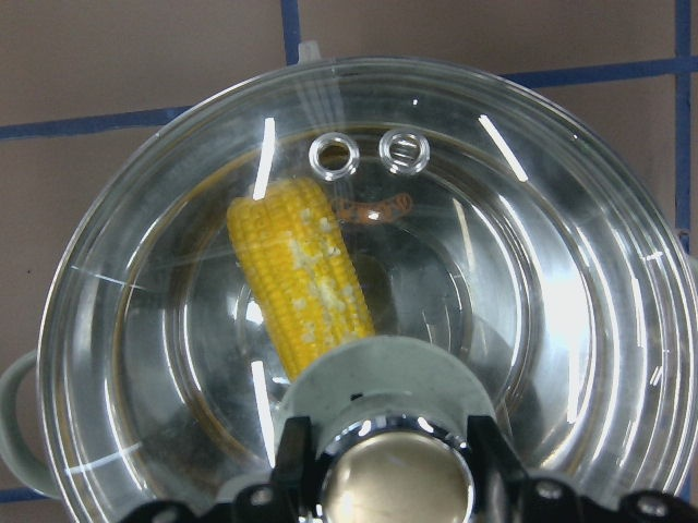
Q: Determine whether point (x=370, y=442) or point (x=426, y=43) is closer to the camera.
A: point (x=370, y=442)
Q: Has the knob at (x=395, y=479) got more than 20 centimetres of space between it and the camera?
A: no
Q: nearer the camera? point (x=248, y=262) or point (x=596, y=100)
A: point (x=248, y=262)
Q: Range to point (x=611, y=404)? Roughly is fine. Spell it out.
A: twenty-one centimetres
